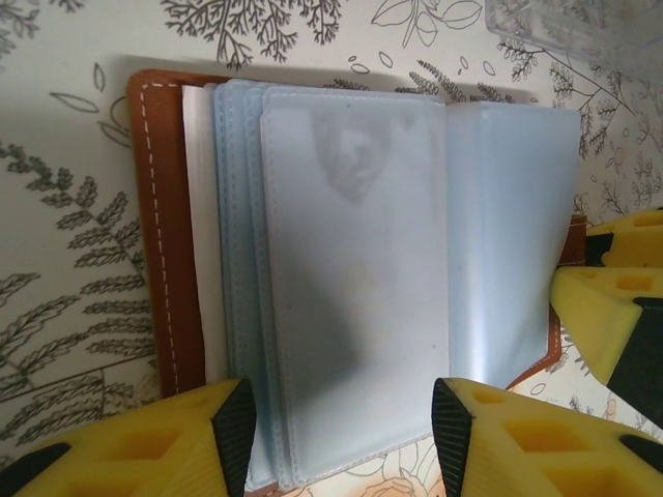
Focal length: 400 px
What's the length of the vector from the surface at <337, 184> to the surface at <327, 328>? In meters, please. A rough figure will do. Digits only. 0.03
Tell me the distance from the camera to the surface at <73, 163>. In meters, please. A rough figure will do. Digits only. 0.08
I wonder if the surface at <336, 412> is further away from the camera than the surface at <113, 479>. yep
